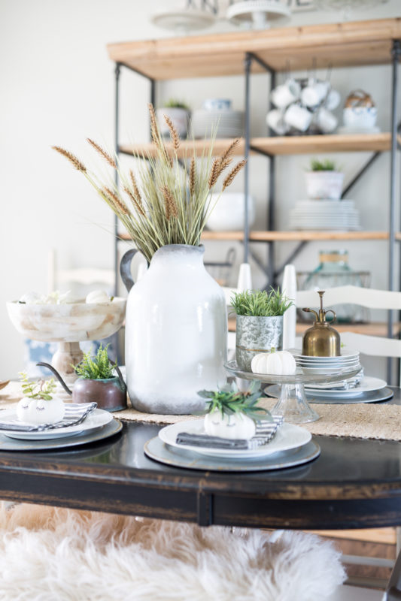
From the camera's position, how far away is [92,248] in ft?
11.3

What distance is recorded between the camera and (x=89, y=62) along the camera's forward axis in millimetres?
3432

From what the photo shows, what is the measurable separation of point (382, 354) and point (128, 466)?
110 centimetres

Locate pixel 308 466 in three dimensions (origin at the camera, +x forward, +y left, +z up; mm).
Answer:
(909, -141, -219)

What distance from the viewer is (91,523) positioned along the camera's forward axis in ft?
3.76

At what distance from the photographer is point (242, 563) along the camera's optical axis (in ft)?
3.28

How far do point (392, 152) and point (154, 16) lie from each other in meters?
1.20

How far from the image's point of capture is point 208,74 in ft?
10.5

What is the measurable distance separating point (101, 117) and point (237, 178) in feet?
2.51

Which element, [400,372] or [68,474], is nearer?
[68,474]

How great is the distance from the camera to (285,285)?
1.84 metres

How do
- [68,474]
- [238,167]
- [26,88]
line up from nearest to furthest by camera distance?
[68,474] < [238,167] < [26,88]

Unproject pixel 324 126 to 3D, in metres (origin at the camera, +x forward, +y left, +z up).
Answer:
(2.84, -0.51, 0.72)

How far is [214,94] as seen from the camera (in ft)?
10.7

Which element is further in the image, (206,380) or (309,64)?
(309,64)

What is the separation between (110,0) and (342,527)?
10.3 ft

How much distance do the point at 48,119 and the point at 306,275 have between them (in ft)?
5.09

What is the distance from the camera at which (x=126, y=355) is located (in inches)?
49.7

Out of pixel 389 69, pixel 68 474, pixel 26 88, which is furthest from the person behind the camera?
pixel 26 88

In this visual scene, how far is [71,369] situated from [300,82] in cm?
188

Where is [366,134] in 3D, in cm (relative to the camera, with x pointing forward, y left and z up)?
(274, -66, 66)

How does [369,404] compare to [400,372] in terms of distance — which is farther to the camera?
[400,372]

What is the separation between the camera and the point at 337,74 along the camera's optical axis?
306cm
